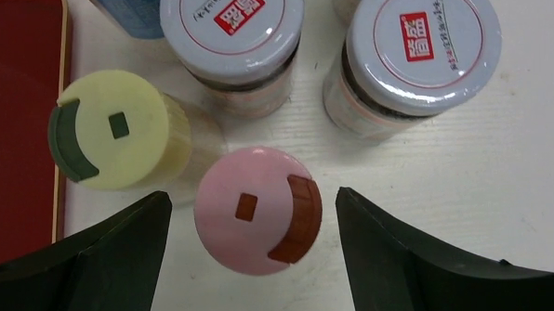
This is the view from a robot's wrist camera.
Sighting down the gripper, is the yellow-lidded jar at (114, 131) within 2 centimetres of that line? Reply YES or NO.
NO.
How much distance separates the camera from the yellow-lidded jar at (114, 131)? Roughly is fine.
It's roughly 13 centimetres from the lens.
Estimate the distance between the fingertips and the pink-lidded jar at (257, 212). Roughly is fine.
The pink-lidded jar at (257, 212) is 2 centimetres away.
